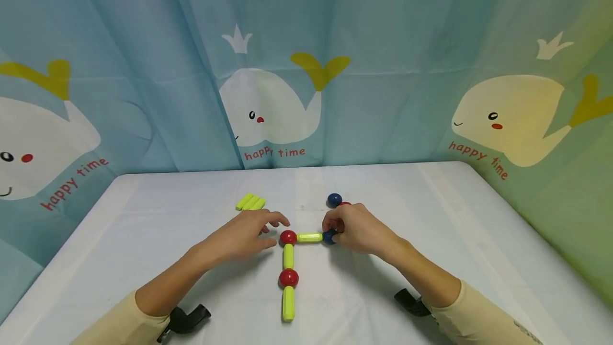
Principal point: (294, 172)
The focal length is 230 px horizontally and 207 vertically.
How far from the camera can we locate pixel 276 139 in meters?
0.615

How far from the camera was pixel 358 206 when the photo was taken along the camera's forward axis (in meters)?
0.395

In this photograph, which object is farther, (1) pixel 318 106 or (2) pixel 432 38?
(1) pixel 318 106

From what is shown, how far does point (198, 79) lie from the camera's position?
46.6cm

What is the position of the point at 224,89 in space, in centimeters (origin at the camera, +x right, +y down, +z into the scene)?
(-13.8, -18.2, 45.0)

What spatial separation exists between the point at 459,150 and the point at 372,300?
55.4 cm

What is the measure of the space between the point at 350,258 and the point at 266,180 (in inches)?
11.71

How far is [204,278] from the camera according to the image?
0.411 metres

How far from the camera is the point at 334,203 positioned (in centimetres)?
53.4

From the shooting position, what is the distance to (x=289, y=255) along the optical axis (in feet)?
1.404

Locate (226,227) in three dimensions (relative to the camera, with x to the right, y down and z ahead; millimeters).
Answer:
(-105, 96, 352)

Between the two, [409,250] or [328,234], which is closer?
[409,250]

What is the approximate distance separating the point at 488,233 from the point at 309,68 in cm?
54.3

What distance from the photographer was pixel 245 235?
34.6 centimetres

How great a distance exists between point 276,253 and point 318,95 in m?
0.387

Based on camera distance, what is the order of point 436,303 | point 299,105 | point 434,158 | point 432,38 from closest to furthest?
point 436,303 → point 432,38 → point 299,105 → point 434,158

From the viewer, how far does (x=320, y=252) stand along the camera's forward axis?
456mm

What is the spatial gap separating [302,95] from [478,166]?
0.562m

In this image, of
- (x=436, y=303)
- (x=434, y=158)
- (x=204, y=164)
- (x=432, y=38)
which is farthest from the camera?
(x=434, y=158)

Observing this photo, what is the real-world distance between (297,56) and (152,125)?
378 mm

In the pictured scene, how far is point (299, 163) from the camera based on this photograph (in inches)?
25.78

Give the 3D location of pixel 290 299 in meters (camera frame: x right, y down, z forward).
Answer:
(-0.007, 0.225, 0.362)

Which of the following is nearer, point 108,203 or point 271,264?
point 271,264
